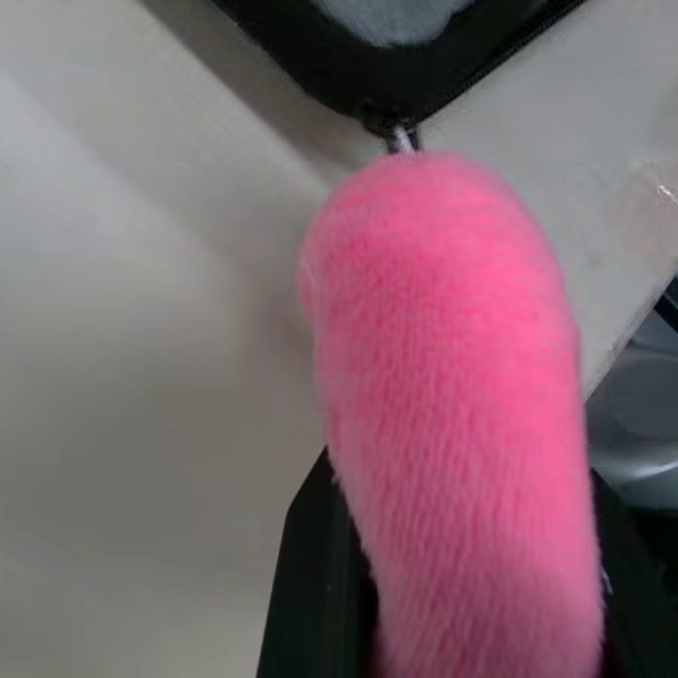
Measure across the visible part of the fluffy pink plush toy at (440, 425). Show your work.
Real size ≈ 2.8 cm
Edges: (328, 445), (582, 401)
Apparent size = √((582 - 328)² + (445 - 401)²) = 258 px
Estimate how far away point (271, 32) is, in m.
0.10
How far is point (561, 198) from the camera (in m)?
0.14
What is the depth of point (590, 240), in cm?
13.8
